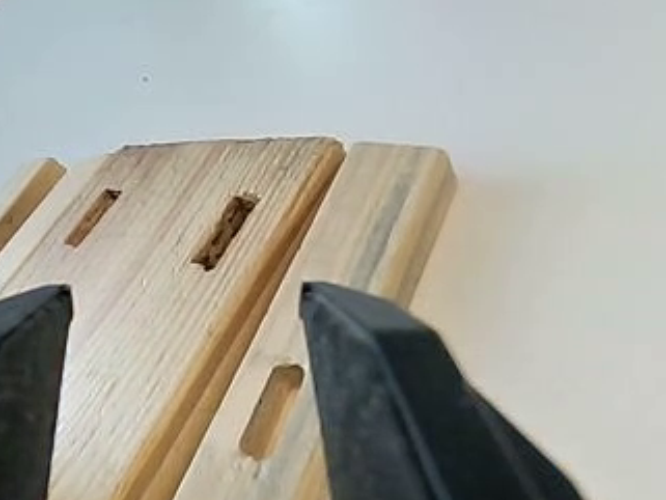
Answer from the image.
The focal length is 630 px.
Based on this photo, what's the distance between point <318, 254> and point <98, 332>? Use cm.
About 8.5cm
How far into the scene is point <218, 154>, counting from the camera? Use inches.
About 10.2in
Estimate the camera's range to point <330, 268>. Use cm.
About 18.9cm
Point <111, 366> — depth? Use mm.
About 199mm
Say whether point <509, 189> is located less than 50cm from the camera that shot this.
Yes
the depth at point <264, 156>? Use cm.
About 24.4cm
